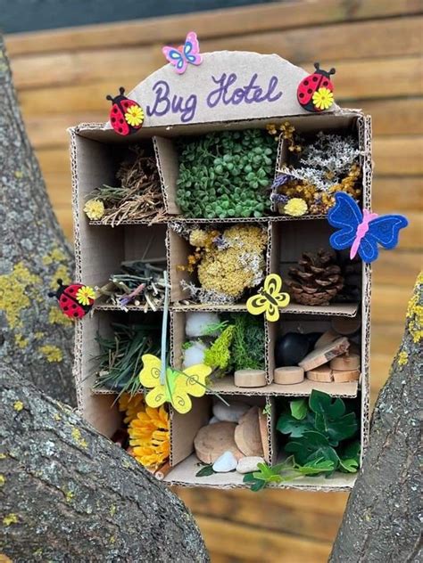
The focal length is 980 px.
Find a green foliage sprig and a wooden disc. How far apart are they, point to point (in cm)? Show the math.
Green foliage sprig: at (312, 441), depth ≈ 80.3 cm
Wooden disc: at (249, 434), depth ≈ 84.8 cm
Offset across the image ≈ 5.0 cm
Depth offset = 84.8 - 80.3 = 4.5 cm
Total distance = √(offset across the image² + depth offset²) = √(5.0² + 4.5²) = 6.7 cm
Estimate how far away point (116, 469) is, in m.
0.692
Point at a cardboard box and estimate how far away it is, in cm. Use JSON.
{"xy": [170, 244], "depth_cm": 81.6}
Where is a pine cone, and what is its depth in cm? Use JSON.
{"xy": [315, 279], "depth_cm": 82.1}
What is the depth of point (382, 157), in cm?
107.5
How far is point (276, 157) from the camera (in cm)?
81.1
